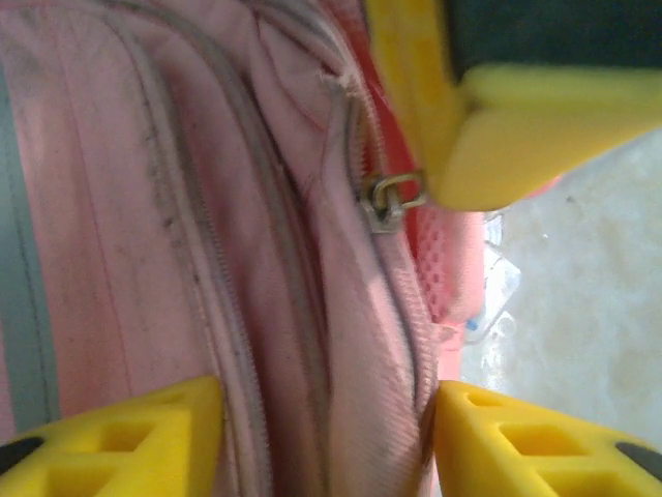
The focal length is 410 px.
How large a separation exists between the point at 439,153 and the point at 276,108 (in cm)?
7.3

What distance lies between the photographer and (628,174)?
0.206 meters

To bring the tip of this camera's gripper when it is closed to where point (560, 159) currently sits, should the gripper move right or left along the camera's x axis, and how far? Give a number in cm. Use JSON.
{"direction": "right", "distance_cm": 3.5}

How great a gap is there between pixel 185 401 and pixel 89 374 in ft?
0.213

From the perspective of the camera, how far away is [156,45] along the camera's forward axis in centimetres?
14.0

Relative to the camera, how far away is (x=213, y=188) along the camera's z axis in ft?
0.409

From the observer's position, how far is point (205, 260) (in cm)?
10.7

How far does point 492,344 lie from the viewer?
7.12 inches

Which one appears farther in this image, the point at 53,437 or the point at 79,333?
the point at 79,333

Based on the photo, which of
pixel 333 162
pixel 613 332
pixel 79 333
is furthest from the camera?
pixel 613 332

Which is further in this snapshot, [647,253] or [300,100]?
[647,253]

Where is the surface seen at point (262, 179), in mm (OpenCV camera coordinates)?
(-19, -20, 118)

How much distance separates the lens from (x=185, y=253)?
4.26 inches

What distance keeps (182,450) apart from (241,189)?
0.240 feet

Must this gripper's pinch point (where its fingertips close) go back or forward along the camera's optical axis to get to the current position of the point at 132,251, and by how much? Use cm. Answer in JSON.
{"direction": "forward", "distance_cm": 2.5}

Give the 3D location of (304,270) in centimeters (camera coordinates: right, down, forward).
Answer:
(-0.6, 0.6, 10.7)

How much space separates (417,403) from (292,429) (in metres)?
0.030

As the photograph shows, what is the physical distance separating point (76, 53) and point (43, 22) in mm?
19

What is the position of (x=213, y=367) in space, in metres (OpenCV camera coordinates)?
(-0.025, 0.027, 0.091)

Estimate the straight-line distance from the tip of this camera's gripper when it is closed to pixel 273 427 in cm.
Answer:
1.6

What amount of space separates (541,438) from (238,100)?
0.387 ft

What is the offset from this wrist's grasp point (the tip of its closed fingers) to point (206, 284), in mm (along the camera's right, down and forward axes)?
(-33, -25, 10)

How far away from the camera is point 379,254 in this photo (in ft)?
0.286

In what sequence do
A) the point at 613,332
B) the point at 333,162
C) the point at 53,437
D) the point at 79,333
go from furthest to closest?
the point at 613,332
the point at 79,333
the point at 333,162
the point at 53,437

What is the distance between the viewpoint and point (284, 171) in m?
0.123

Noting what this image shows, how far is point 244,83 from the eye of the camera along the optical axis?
0.133 m

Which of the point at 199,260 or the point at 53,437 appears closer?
the point at 53,437
